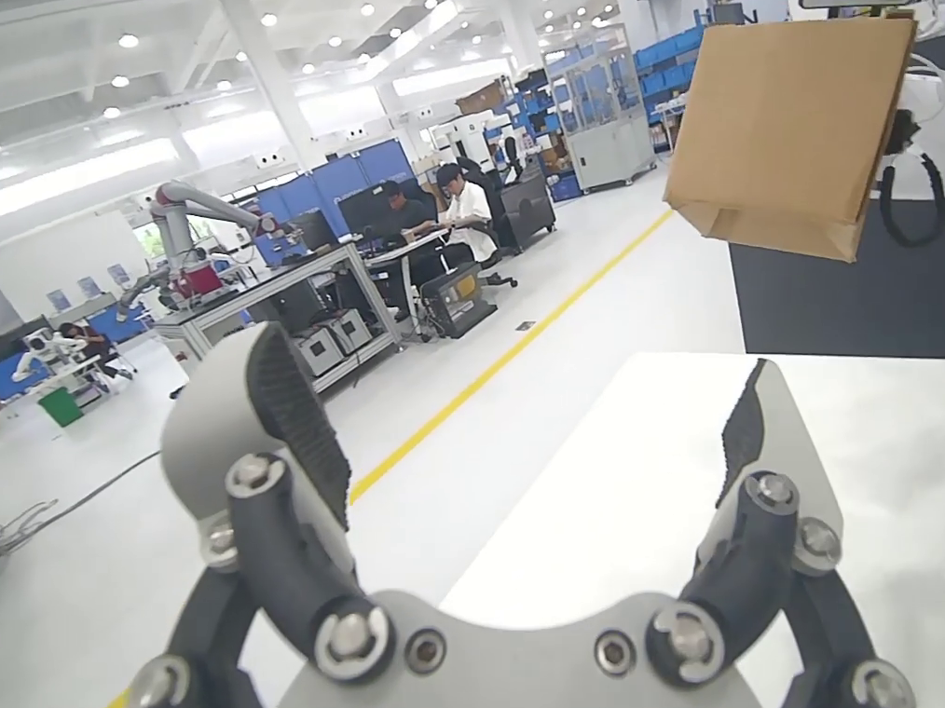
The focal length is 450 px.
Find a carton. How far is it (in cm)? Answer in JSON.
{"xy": [788, 129], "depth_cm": 16.6}
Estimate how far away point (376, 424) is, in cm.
256.9
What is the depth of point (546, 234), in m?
4.923
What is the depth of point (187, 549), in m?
2.139
